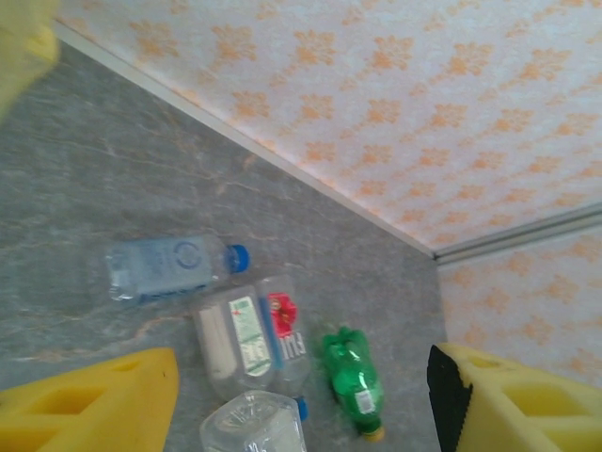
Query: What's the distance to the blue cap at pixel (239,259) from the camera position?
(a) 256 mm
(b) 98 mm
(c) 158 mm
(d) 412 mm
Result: (d) 412 mm
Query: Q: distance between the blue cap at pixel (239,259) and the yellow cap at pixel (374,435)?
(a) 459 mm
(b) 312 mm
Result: (b) 312 mm
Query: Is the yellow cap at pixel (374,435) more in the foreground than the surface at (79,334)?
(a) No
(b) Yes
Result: (a) No
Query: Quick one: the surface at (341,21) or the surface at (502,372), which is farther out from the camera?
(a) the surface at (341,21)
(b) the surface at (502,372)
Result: (a) the surface at (341,21)
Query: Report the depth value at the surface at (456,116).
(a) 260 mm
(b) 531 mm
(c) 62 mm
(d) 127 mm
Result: (b) 531 mm
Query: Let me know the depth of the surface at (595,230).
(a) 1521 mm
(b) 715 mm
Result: (b) 715 mm
